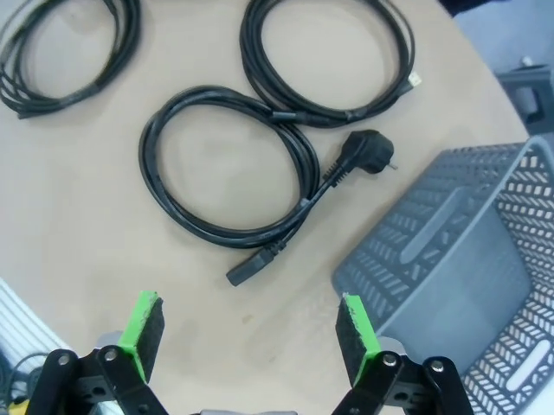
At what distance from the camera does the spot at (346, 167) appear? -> Somewhere near 26.9 cm.
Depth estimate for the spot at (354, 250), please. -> About 31.0 cm.
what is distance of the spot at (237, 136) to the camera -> Close to 28.0 cm.
